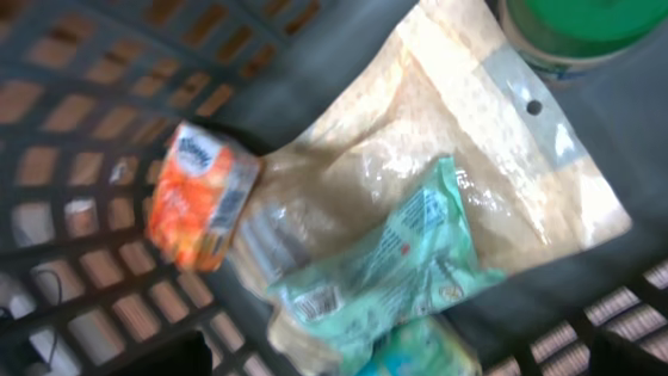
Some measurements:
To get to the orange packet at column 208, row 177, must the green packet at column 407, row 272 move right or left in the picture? Left.
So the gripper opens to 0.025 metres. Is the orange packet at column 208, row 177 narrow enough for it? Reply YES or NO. NO.
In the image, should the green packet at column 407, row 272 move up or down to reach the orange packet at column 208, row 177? Up.
